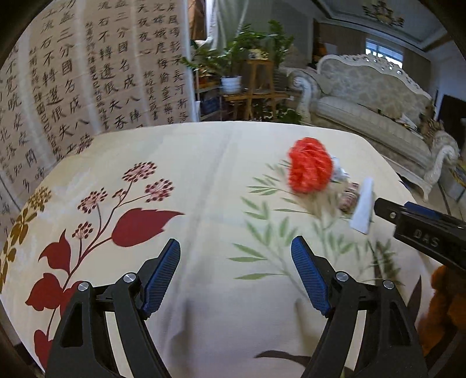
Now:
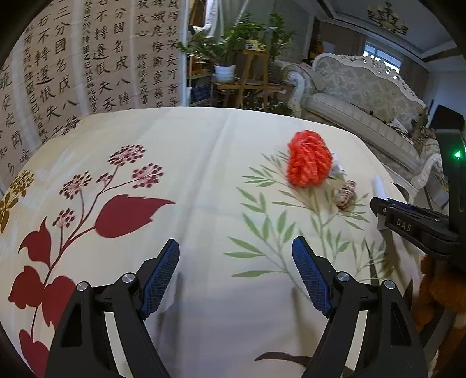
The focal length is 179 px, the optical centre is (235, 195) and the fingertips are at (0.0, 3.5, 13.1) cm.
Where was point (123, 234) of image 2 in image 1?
[137, 243]
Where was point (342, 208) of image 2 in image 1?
[345, 210]
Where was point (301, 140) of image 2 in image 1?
[300, 147]
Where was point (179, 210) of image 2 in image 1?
[188, 220]
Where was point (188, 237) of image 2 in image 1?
[196, 244]
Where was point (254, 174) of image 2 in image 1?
[257, 184]
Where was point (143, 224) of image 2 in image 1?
[155, 234]
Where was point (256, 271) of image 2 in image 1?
[258, 274]
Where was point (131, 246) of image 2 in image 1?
[144, 254]
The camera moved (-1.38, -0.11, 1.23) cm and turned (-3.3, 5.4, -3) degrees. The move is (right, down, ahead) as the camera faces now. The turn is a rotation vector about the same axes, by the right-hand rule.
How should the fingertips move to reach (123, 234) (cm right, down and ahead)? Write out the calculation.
Same point in image 1: (137, 243)
Lens distortion: too large to triangulate
Depth ~ 13.4 cm
Right of the camera ~ -10.0 cm
Down from the camera ~ 3.5 cm
Offset = (right, down, depth) - fingertips = (-10.0, 3.5, 13.4) - (0.0, 3.5, 13.1) = (-10.0, 0.0, 0.3) cm
If I closed now, would that point be between the fingertips? no
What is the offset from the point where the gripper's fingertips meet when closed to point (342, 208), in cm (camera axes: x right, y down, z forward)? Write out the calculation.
Same point in image 1: (345, 210)
Lens distortion: noticeable, but triangulation still works here
Corrected for the turn = (345, 210) rotated by (3.3, -5.4, 3) degrees = (322, 204)
Disparity in x = 322 - 342 = -20 px
Pixels from centre = 322 - 235 = 87 px
Depth = (focal length * move right - pixels from centre * move ahead) / disparity = (179 * (-1.38) - 87 * 1.23) / (-20) = (-247.02 - 107.01) / (-20) = -354.03 / (-20) = 17.7 cm
Right of the camera ~ 12.2 cm
Down from the camera ~ 1.4 cm
Offset = (right, down, depth) - fingertips = (12.2, 1.4, 17.7) - (0.0, 3.5, 13.1) = (12.2, -2.1, 4.6) cm
If I closed now, would that point be between the fingertips? no
